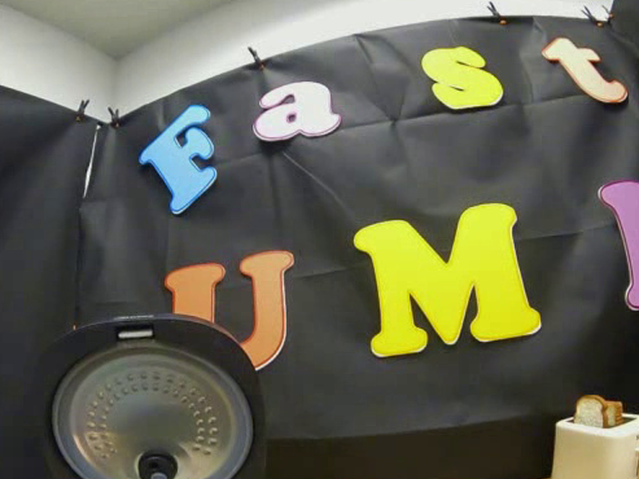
- What is the depth value of pixel [223, 302]?
- Roughly 870 mm.
- What is the depth value of pixel [7, 386]?
- Roughly 668 mm.
- What is the depth value of pixel [161, 152]?
- Roughly 1090 mm.
- What is the depth value of pixel [147, 26]?
- Roughly 1847 mm.
- What is the depth value of pixel [305, 203]?
- Roughly 906 mm.
- What is the depth value of pixel [193, 67]?
- Roughly 1683 mm.
